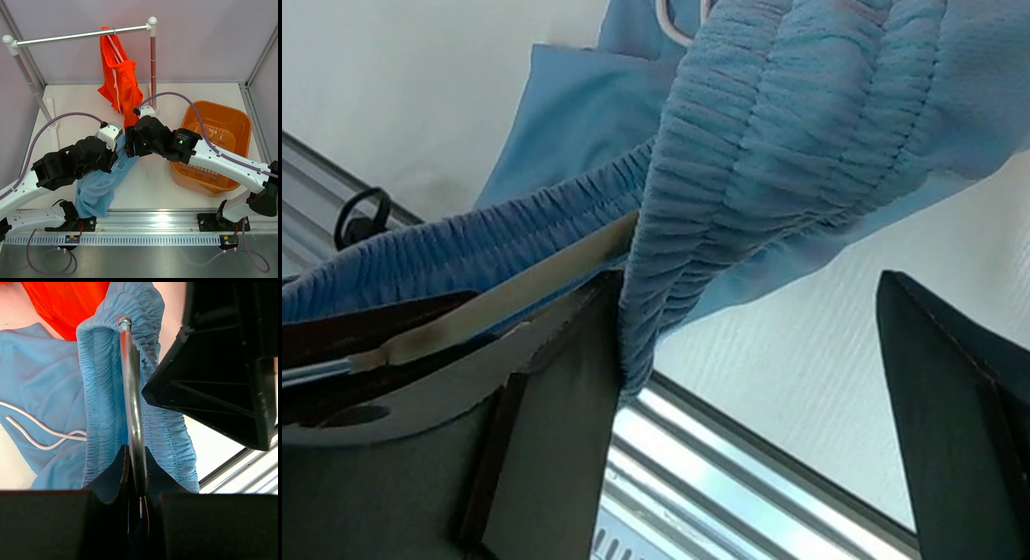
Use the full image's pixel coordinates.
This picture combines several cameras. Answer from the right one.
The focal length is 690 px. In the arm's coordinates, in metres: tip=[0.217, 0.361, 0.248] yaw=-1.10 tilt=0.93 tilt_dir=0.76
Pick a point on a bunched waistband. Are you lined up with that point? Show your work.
Bunched waistband: pixel (804, 105)
Spot straight below the gripper: (914, 235)
Gap right in the image ≈ 0.019 m, after correcting for the viewing angle (in raw pixels, the point is left of the landing spot)
Gap up in the image ≈ 0.036 m
Image right, in the arm's axes = (cos(yaw), sin(yaw)) = (cos(-1.10), sin(-1.10)) = (0.454, -0.891)
Image up, in the arm's axes = (-sin(yaw), cos(yaw)) = (0.891, 0.454)
Move = gap right × image right + gap up × image up = 0.019 × (0.454, -0.891) + 0.036 × (0.891, 0.454) = (0.041, -0.001) m
New position = tip + move = (0.217, 0.361) + (0.041, -0.001) = (0.258, 0.360) m
Distance to move = √(0.041² + (-0.001)²) = 0.041 m
Lined up (within 0.02 m)? 0.041 ≥ 0.02, so no
